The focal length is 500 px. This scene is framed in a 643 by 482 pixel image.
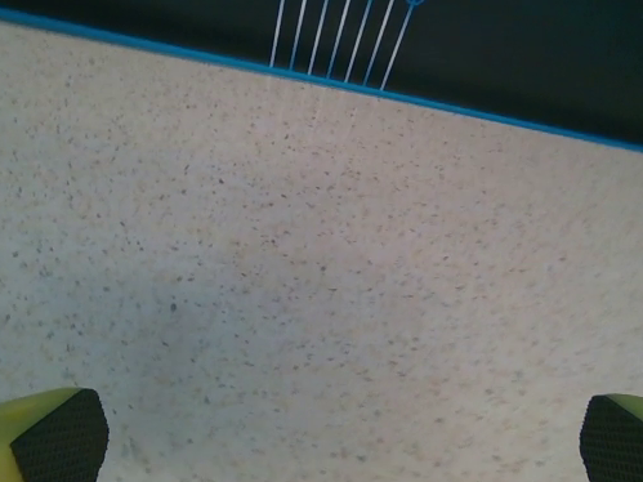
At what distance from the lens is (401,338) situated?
306 mm

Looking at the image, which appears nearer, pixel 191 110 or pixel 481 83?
pixel 191 110

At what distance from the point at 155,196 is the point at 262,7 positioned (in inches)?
8.43

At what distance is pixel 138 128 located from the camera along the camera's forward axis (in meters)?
0.371

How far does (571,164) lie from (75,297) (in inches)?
17.09

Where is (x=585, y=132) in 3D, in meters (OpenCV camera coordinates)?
(0.292, -0.120, 0.541)

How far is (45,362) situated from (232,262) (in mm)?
113

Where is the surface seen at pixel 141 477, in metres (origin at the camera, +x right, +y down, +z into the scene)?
(-0.081, 0.107, 0.229)

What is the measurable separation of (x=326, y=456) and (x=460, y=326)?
0.123m

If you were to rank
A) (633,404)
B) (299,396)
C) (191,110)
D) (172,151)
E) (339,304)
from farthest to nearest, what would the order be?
(191,110) > (172,151) > (339,304) > (299,396) > (633,404)

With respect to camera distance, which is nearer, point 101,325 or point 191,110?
point 101,325

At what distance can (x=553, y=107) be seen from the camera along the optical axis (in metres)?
0.518

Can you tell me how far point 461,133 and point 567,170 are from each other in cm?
10.6

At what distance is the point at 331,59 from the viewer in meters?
0.475

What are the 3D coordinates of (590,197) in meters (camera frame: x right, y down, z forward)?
(0.243, -0.039, 0.443)

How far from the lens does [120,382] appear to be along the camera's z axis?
0.832ft

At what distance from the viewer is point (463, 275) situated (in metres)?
0.349

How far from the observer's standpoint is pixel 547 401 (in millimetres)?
299

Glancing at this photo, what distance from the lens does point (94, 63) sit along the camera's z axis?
0.406 meters

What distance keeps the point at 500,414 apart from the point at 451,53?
336mm

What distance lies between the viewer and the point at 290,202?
0.356 meters

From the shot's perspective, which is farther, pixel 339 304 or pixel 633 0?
pixel 633 0

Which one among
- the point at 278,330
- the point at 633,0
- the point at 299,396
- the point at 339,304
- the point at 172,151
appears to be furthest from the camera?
the point at 633,0
